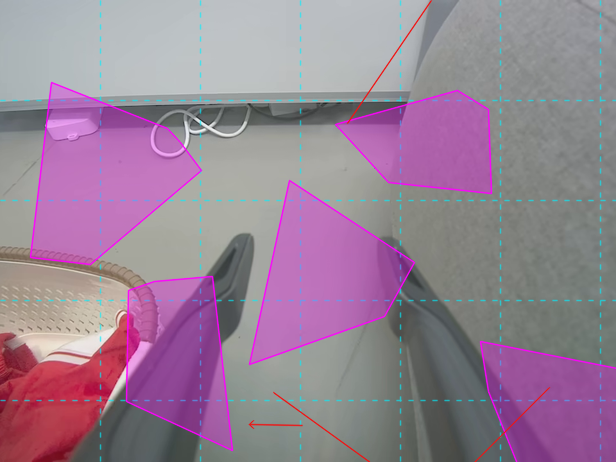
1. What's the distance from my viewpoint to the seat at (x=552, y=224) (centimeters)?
About 9.8 centimetres
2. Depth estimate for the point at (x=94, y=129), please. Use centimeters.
About 66.2 centimetres
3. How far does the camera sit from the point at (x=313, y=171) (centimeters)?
About 55.6 centimetres
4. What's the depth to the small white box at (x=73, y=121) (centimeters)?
About 64.0 centimetres
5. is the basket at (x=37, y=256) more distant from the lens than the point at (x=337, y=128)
No
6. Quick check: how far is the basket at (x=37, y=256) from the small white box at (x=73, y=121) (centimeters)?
About 50.6 centimetres
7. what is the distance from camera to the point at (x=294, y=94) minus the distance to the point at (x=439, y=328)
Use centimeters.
About 51.1 centimetres
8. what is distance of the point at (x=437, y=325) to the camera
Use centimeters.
About 6.9 centimetres
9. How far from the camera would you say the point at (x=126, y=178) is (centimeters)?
About 56.7 centimetres
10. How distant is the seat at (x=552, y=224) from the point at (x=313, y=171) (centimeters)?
About 47.5 centimetres
